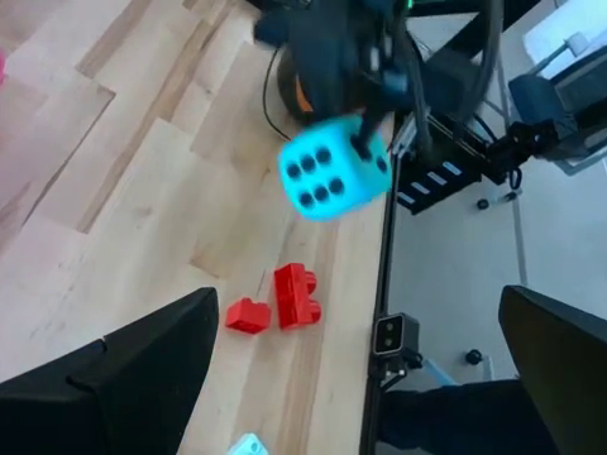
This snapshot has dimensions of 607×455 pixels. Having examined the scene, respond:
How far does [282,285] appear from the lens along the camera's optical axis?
43.2cm

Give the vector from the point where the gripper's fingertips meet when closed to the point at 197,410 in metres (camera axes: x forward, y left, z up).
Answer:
(0.244, 0.106, -0.137)

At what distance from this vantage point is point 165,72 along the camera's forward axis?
47.8cm

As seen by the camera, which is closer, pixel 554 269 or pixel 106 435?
pixel 106 435

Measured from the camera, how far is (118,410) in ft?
0.218

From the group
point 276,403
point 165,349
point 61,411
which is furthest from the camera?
point 276,403

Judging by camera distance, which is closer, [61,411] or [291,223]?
[61,411]

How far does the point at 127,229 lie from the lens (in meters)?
0.383

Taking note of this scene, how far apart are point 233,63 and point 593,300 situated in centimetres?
314.8

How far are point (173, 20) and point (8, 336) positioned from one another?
40.2cm

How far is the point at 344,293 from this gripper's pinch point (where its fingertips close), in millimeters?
387

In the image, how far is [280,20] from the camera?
33.9 centimetres

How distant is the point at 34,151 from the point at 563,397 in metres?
0.419

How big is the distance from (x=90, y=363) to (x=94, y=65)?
1.478ft

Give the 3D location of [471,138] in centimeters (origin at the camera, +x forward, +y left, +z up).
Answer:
(79.0, -33.0, 17.6)

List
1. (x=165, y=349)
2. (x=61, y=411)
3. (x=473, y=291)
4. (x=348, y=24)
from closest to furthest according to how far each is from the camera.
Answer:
(x=61, y=411), (x=165, y=349), (x=348, y=24), (x=473, y=291)

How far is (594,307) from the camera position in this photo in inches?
106.85

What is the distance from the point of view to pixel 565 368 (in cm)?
7.9

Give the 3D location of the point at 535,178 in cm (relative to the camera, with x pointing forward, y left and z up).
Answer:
(301.7, -176.7, 37.1)

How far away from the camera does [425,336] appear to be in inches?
68.40

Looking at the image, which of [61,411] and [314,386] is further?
[314,386]

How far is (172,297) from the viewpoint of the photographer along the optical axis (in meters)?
0.380

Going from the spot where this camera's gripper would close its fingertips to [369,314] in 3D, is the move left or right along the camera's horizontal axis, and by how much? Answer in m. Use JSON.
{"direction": "right", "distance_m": 0.066}

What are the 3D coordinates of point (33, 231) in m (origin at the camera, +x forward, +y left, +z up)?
(0.342, 0.219, -0.004)

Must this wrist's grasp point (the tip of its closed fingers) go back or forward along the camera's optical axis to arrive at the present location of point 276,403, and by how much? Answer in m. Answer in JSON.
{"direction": "forward", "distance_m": 0.282}

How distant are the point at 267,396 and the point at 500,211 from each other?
2.516m

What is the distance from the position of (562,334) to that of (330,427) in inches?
14.87
